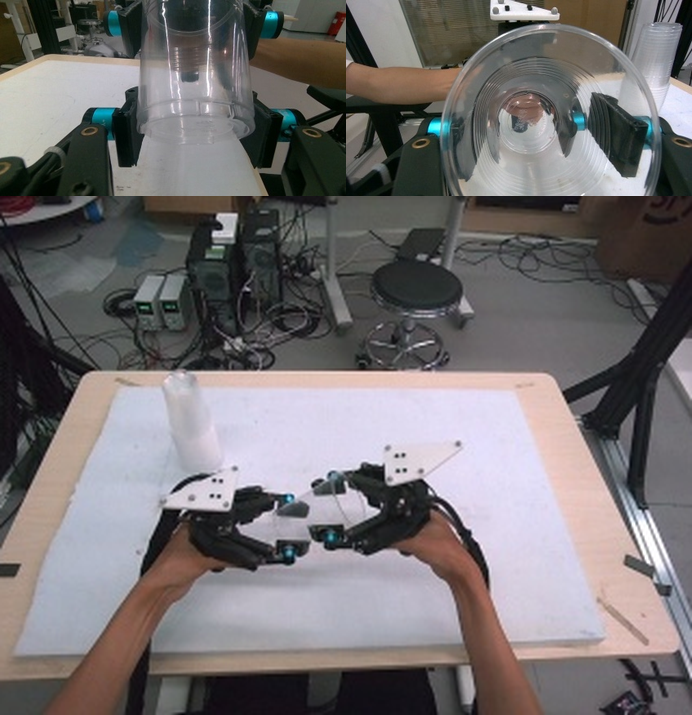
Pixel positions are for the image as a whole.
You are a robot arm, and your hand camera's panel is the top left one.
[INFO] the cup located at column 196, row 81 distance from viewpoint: 2.9 inches
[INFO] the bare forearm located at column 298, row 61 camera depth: 10.7 inches
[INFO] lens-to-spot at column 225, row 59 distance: 3.1 inches
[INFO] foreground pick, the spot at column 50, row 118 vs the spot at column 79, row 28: the spot at column 50, row 118
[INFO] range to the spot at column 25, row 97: 13.6 inches
